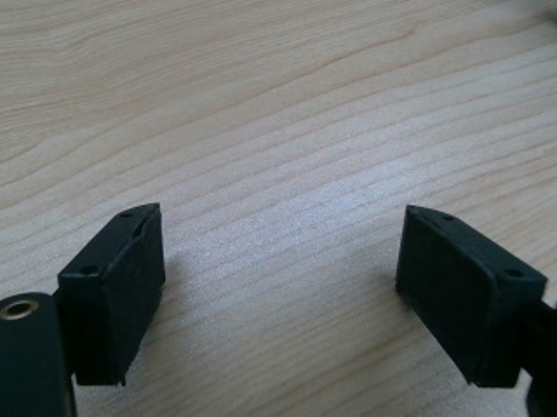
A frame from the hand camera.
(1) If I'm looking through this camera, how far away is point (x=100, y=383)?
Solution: 6.5 cm.
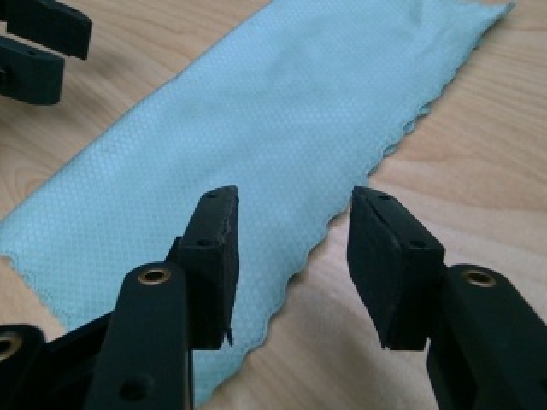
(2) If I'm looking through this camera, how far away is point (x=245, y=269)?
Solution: 13.8 cm.
